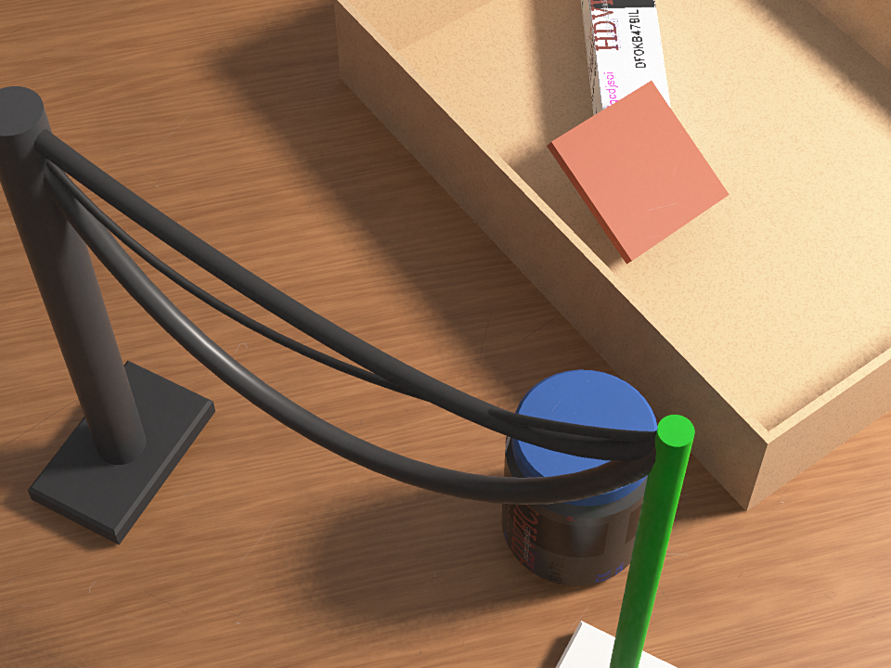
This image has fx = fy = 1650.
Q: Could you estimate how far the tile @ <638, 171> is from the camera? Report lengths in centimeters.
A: Looks like 98.1 cm.
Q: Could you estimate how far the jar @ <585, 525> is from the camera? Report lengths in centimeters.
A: Looks like 82.7 cm.
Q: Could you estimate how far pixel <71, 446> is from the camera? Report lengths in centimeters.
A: Looks like 92.4 cm.
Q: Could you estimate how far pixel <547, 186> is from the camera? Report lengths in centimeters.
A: Looks like 104.0 cm.
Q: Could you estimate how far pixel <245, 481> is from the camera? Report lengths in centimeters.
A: Looks like 92.8 cm.
